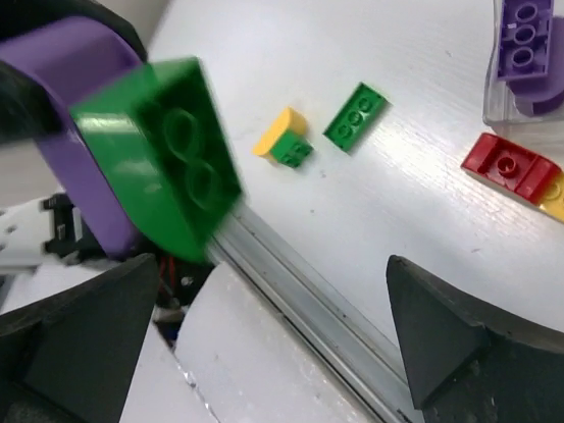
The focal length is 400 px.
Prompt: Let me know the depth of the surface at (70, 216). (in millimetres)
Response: 416 millimetres

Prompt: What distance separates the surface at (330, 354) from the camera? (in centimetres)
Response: 39.2 centimetres

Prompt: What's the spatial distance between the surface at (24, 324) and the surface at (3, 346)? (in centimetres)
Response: 1.2 centimetres

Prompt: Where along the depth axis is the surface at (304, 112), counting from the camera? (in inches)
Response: 17.4 inches

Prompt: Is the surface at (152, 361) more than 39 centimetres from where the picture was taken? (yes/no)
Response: yes

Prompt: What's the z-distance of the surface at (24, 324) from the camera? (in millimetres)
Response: 82 millimetres

